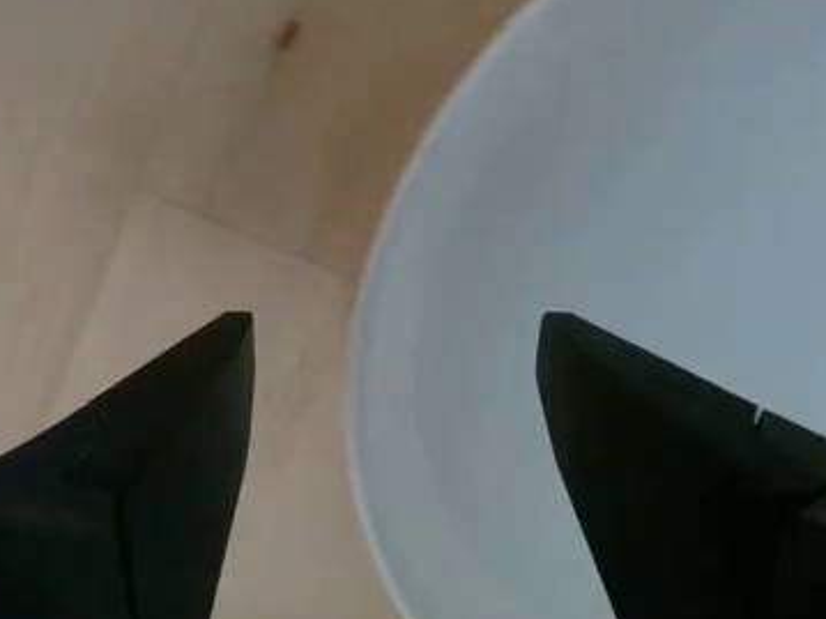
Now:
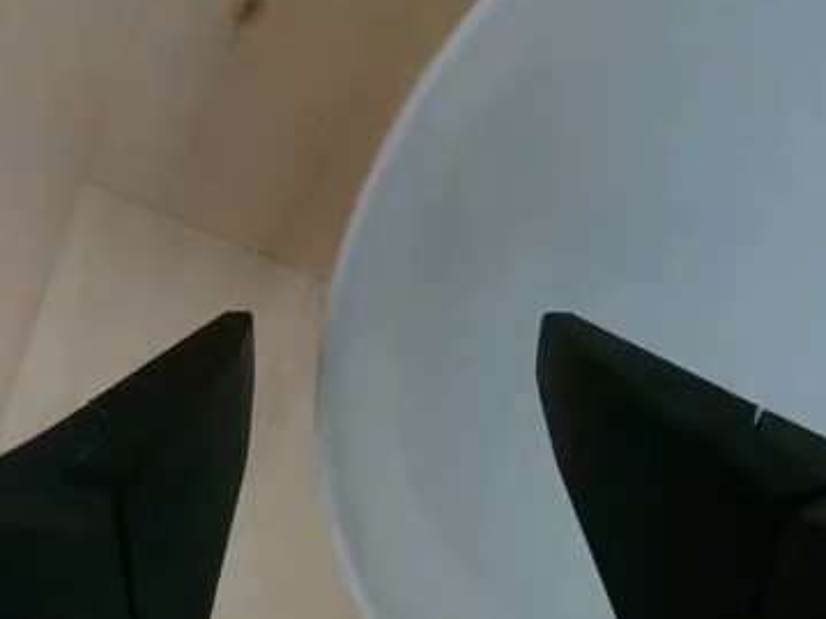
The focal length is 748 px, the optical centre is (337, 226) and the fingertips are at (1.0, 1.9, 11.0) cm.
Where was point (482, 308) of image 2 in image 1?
[493, 308]
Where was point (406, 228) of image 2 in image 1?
[427, 235]
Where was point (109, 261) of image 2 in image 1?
[156, 262]
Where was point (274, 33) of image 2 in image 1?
[311, 59]
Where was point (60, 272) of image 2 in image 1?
[111, 273]
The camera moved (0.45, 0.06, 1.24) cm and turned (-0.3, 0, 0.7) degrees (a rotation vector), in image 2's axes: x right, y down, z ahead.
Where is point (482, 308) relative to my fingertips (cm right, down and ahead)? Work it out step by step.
In image 1: (493, 308)
Lens distortion: small
Without the rotation = (493, 308) rotated by (0.3, 0, -0.7) degrees = (494, 302)
Shift in x = 494 − 482 = 12 px
Pixels from centre = 494 − 337 = 157 px
Depth = (focal length × move right − pixels from centre × move ahead) / shift = (748 × 0.45 − 157 × 1.24) / 12 = (336.6 − 194.68) / 12 = 141.92 / 12 = 11.8 cm
Right of the camera = (x − centre x) × depth / focal length = (482 − 337) × 11.8 / 748 = 2.3 cm
Down from the camera = (y − centre y) × depth / focal length = (308 − 226) × 11.8 / 748 = 1.3 cm
Offset = (right, down, depth) − fingertips = (2.3, 1.3, 11.8) − (1.0, 1.9, 11.0) = (1.3, -0.6, 0.8) cm
Is that point where the fingertips would close? maybe
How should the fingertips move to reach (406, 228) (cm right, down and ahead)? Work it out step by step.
In image 1: (427, 235)
Lens distortion: small
Without the rotation = (427, 235) rotated by (0.3, 0, -0.7) degrees = (427, 230)
Shift in x = 427 − 406 = 21 px
Pixels from centre = 427 − 337 = 90 px
Depth = (focal length × move right − pixels from centre × move ahead) / shift = (748 × 0.45 − 90 × 1.24) / 21 = (336.6 − 111.6) / 21 = 225 / 21 = 10.7 cm
Right of the camera = (x − centre x) × depth / focal length = (406 − 337) × 10.7 / 748 = 1.0 cm
Down from the camera = (y − centre y) × depth / focal length = (228 − 226) × 10.7 / 748 = 0.0 cm
Offset = (right, down, depth) − fingertips = (1.0, 0.0, 10.7) − (1.0, 1.9, 11.0) = (0.0, -1.9, -0.3) cm
Is that point where the fingertips would close? no
